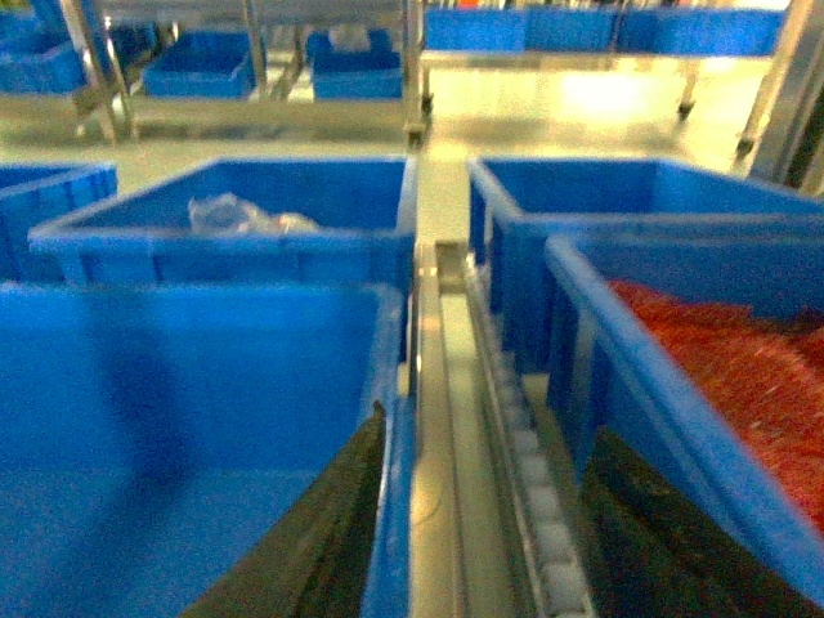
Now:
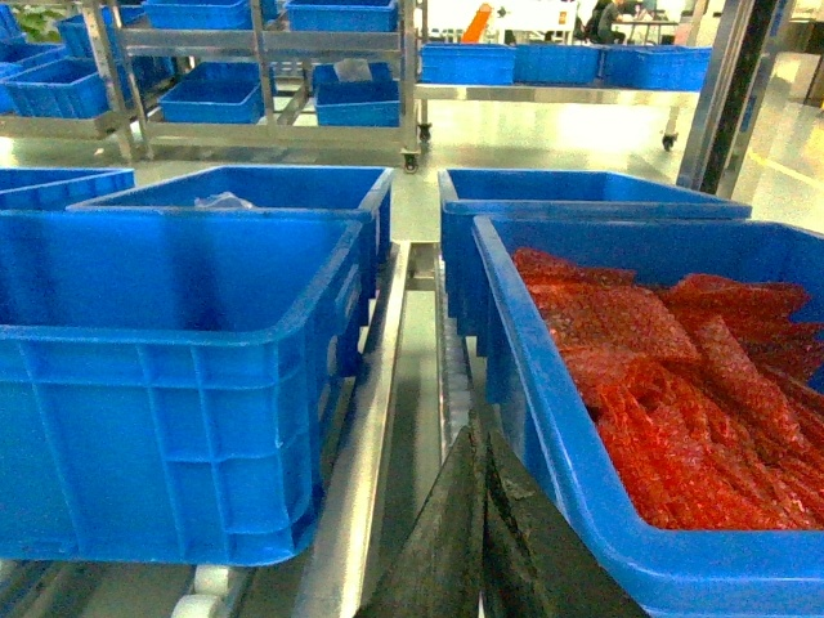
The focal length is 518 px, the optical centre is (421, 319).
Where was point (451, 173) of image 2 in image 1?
[489, 167]
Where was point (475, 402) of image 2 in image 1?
[554, 472]
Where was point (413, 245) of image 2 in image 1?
[438, 245]
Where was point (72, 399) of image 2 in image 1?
out of view
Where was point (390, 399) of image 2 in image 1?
[454, 478]
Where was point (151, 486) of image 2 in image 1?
out of view
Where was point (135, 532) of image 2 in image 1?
out of view
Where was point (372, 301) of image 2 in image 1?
[408, 327]
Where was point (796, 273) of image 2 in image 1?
out of view
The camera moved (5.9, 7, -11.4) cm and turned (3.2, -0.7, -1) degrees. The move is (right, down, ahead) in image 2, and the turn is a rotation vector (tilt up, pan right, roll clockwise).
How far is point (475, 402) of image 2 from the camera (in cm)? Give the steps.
Match in image 1: (554, 472)
Lens distortion: small
Without the rotation = (554, 472) rotated by (-3.2, 0.7, 1) degrees = (560, 507)
Shift in y = 507 - 402 = 105 px
Pixels from centre = 507 - 319 = 188 px
Depth = (focal length * move down - pixels from centre * move ahead) / shift = (518 * 7 - 188 * (-11.4)) / 105 = (3626 - (-2143.2)) / 105 = 5769.2 / 105 = 54.9 cm
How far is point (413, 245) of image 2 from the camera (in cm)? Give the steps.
Match in image 1: (438, 245)
Lens distortion: small
Without the rotation = (438, 245) rotated by (-3.2, 0.7, 1) degrees = (445, 275)
Shift in x = 445 - 413 = 32 px
Pixels from centre = 445 - 421 = 24 px
Depth = (focal length * move right - pixels from centre * move ahead) / shift = (518 * 5.9 - 24 * (-11.4)) / 32 = (3056.2 - (-273.6)) / 32 = 3329.8 / 32 = 104.1 cm
